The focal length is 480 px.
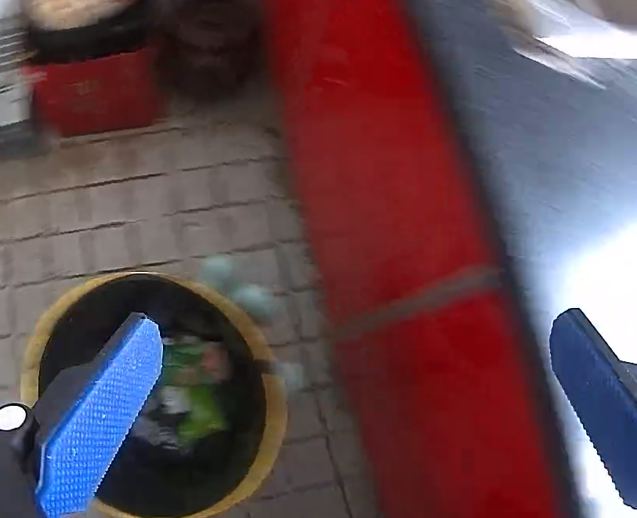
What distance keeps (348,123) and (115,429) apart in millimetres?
493

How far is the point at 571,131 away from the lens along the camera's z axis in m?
0.235

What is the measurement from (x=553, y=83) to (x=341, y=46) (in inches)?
12.34

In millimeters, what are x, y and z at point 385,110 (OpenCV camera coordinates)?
(61, -135, 422)

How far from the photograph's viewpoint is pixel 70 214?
92.5cm

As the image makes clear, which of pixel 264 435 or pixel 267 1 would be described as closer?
pixel 264 435

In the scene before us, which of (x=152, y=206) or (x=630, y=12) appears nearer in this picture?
(x=630, y=12)

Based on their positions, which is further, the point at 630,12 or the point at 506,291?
the point at 630,12

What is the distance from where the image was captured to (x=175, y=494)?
47.5cm

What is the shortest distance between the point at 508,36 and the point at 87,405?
274 millimetres

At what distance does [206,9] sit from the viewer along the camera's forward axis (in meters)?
0.858

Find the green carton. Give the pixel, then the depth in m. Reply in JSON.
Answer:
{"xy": [196, 378], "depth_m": 0.584}

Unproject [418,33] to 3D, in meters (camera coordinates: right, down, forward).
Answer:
(0.057, -0.130, 0.253)

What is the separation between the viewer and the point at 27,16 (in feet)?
2.260

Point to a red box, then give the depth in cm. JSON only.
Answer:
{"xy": [94, 93], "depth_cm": 82.3}

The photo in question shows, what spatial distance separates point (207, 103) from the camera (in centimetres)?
103.0

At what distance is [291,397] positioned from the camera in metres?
0.914

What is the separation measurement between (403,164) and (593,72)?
19.3 cm

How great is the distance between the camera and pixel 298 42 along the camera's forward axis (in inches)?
26.95
